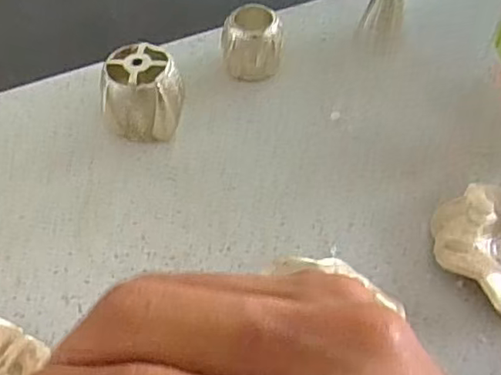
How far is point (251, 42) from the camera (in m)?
0.302
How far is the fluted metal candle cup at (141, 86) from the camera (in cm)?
29.3
